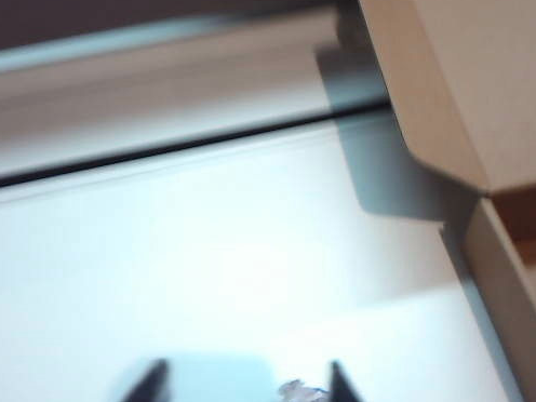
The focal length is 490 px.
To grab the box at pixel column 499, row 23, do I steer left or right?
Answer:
right
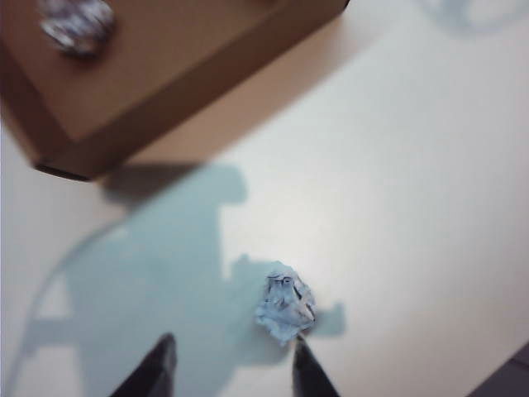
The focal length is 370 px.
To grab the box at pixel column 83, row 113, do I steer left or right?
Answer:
left
